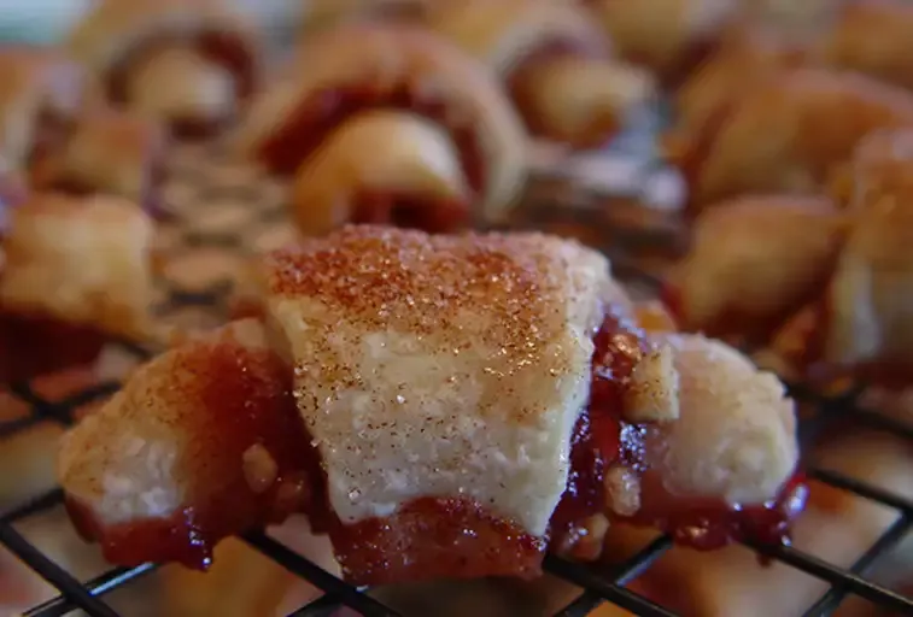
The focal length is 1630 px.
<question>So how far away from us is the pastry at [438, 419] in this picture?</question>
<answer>0.126 m</answer>
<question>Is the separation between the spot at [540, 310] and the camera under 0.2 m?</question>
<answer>yes</answer>
